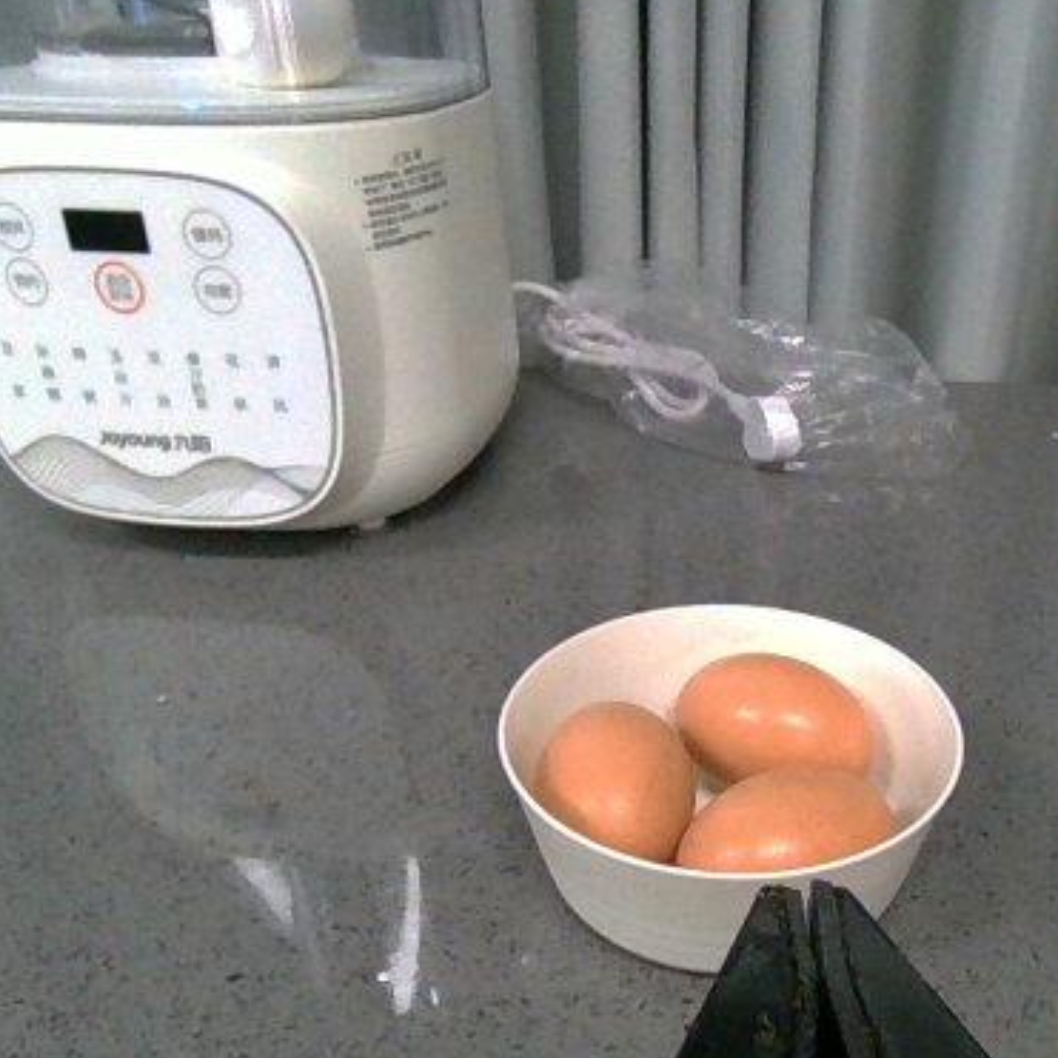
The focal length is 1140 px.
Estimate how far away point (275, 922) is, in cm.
29.6
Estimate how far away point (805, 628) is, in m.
0.34
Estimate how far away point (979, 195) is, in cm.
63.9
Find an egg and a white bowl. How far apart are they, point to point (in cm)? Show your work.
Egg: pixel (759, 708), depth ≈ 31.5 cm
White bowl: pixel (677, 919), depth ≈ 26.0 cm
Offset across the image ≈ 5.1 cm
Depth offset = 31.5 - 26.0 = 5.5 cm
Total distance = √(offset across the image² + depth offset²) = √(5.1² + 5.5²) = 7.5 cm
